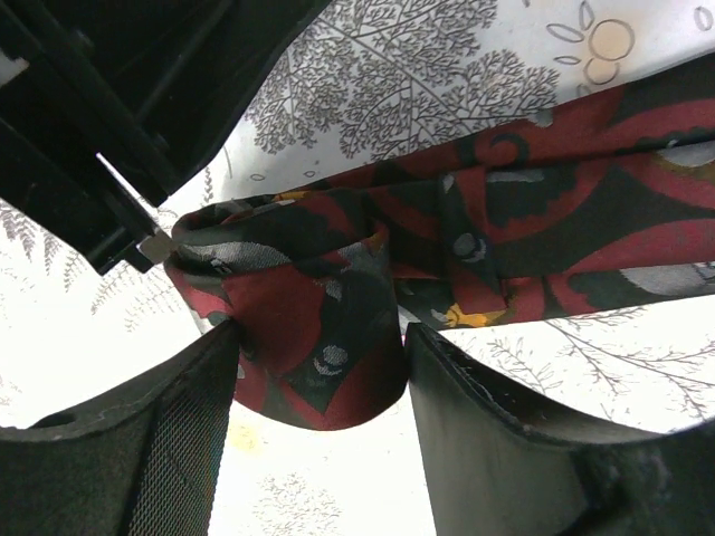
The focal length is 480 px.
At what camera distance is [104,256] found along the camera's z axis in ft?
0.310

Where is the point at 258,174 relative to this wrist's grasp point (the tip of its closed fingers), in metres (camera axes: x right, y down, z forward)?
(-0.026, -0.055, 0.031)

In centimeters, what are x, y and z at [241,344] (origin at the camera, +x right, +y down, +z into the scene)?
(-3.4, 2.3, 14.0)

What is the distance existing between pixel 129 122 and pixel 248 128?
0.081 meters

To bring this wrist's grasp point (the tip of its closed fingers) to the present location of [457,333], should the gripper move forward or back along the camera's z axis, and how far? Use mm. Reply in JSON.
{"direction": "forward", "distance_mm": 30}

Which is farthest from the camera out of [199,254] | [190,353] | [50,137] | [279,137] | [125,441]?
[279,137]

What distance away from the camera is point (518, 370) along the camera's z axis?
6.96 inches

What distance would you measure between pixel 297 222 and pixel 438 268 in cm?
5.2

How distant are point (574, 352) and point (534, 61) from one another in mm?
95

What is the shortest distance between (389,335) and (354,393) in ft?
0.064

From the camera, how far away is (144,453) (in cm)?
7.0

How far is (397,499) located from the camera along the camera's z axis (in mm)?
215

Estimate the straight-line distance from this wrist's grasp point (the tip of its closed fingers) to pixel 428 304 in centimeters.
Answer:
3.8

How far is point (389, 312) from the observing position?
0.461 ft

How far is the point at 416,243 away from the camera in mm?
155

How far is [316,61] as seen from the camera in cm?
15.9

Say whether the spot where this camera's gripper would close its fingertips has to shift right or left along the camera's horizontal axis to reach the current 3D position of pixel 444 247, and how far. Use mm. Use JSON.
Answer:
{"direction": "right", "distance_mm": 37}

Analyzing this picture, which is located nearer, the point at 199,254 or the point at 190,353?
the point at 190,353

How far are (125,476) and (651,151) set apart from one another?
0.469 ft

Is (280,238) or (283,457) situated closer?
(280,238)

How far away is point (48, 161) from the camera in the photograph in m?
0.079

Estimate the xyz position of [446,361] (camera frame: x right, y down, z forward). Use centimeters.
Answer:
(2.0, 2.1, 10.9)

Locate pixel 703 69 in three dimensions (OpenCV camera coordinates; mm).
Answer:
(87, -50, 128)

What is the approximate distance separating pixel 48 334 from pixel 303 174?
7.05 inches

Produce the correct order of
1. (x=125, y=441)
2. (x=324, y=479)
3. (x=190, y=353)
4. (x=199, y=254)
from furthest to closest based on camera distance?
1. (x=324, y=479)
2. (x=199, y=254)
3. (x=190, y=353)
4. (x=125, y=441)

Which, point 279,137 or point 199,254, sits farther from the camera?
point 279,137

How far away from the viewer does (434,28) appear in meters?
0.146
